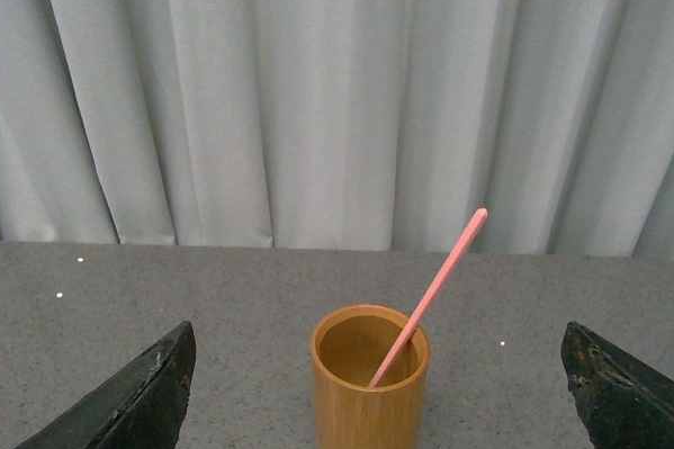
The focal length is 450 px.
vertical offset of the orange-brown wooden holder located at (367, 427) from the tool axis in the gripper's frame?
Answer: down: 0.188 meters
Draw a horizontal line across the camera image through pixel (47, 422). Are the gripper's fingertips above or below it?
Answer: above
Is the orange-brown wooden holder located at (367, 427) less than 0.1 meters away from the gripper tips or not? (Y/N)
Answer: N
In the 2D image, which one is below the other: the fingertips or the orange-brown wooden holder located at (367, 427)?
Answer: the orange-brown wooden holder located at (367, 427)
